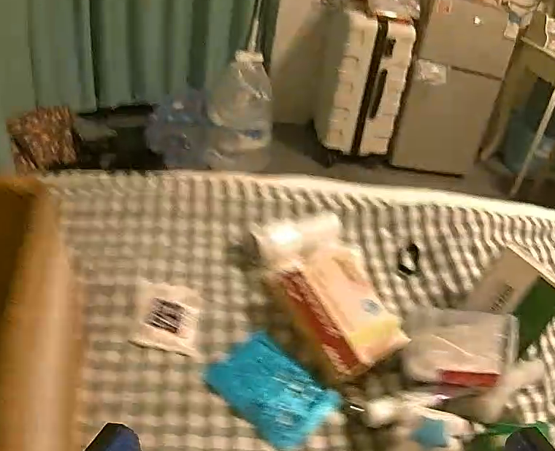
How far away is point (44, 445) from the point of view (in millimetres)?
202

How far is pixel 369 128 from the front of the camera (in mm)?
1765

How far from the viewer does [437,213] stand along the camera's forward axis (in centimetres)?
51.3

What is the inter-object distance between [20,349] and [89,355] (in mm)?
168

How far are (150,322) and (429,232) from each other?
32.3 cm

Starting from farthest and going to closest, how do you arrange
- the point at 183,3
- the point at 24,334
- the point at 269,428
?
1. the point at 183,3
2. the point at 269,428
3. the point at 24,334

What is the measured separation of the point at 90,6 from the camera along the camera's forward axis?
174.5 cm

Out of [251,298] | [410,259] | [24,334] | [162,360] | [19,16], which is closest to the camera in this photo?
[24,334]

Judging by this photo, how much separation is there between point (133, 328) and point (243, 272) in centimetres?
12.4

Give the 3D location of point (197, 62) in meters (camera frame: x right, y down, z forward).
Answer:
(-0.383, -0.778, 2.008)

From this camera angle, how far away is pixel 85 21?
5.770 feet

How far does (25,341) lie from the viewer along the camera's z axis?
0.692 ft

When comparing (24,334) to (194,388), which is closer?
(24,334)

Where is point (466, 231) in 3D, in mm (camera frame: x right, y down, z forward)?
(222, 2, 500)

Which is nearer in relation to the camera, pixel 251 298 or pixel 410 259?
pixel 251 298

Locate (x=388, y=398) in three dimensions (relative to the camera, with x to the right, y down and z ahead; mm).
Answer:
(86, 134, 325)

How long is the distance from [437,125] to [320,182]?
137.4cm

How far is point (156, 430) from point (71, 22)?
1.989 m

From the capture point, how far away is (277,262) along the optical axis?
1.403 ft

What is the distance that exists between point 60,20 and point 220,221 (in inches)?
67.54

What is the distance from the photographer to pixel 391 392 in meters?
0.355

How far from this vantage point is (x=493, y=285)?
356 mm

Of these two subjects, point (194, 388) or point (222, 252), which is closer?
point (194, 388)
